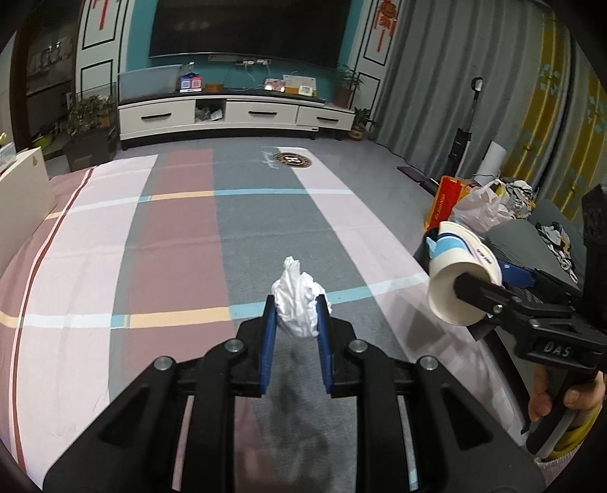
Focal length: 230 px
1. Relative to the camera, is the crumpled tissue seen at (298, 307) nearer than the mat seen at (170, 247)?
yes
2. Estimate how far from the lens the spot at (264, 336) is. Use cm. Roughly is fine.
Roughly 9 centimetres from the viewpoint.
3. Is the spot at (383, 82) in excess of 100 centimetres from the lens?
yes
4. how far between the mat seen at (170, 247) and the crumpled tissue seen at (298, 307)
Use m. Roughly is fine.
Around 0.20 metres.
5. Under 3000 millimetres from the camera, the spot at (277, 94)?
yes
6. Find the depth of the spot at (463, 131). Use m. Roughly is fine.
1.27 metres from the camera.
